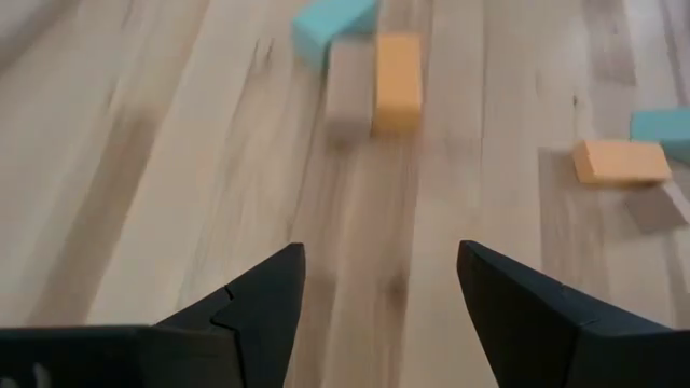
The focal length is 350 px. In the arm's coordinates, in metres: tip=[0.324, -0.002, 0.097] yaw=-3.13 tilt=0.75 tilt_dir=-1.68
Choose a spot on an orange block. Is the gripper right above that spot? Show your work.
Orange block: pixel (611, 162)
Spot straight below the gripper: (346, 298)
Error right in the picture ≈ 0.184 m
Error up in the picture ≈ 0.090 m
Picture right, in the arm's axes = (cos(yaw), sin(yaw)) = (cos(-3.13), sin(-3.13)) = (-1.000, -0.012)
Picture up, in the arm's axes = (-sin(yaw), cos(yaw)) = (0.012, -1.000)
Move = error right · picture right + error up · picture up = 0.184 · (-1.000, -0.012) + 0.090 · (0.012, -1.000) = (-0.183, -0.092) m
New position = tip + move = (0.324, -0.002) + (-0.183, -0.092) = (0.141, -0.094) m
Distance to move = √((-0.183)² + (-0.092)²) = 0.205 m
Lined up (within 0.02 m)? 0.205 ≥ 0.02, so no
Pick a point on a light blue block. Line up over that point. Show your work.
Light blue block: pixel (331, 19)
Spot straight below the gripper: (346, 298)
Error right in the picture ≈ -0.014 m
Error up in the picture ≈ 0.178 m
Picture right, in the arm's axes = (cos(yaw), sin(yaw)) = (cos(-3.13), sin(-3.13)) = (-1.000, -0.012)
Picture up, in the arm's axes = (-sin(yaw), cos(yaw)) = (0.012, -1.000)
Move = error right · picture right + error up · picture up = -0.014 · (-1.000, -0.012) + 0.178 · (0.012, -1.000) = (0.016, -0.178) m
New position = tip + move = (0.324, -0.002) + (0.016, -0.178) = (0.340, -0.180) m
Distance to move = √(0.016² + (-0.178)²) = 0.179 m
Lined up before moving (within 0.02 m)? 0.179 ≥ 0.02, so no
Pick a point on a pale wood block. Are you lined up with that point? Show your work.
Pale wood block: pixel (350, 71)
Spot straight below the gripper: (346, 298)
Error right in the picture ≈ 0.000 m
Error up in the picture ≈ 0.142 m
Picture right, in the arm's axes = (cos(yaw), sin(yaw)) = (cos(-3.13), sin(-3.13)) = (-1.000, -0.012)
Picture up, in the arm's axes = (-sin(yaw), cos(yaw)) = (0.012, -1.000)
Move = error right · picture right + error up · picture up = 0.000 · (-1.000, -0.012) + 0.142 · (0.012, -1.000) = (0.002, -0.142) m
New position = tip + move = (0.324, -0.002) + (0.002, -0.142) = (0.326, -0.144) m
Distance to move = √(0.002² + (-0.142)²) = 0.142 m
Lined up (within 0.02 m)? 0.142 ≥ 0.02, so no
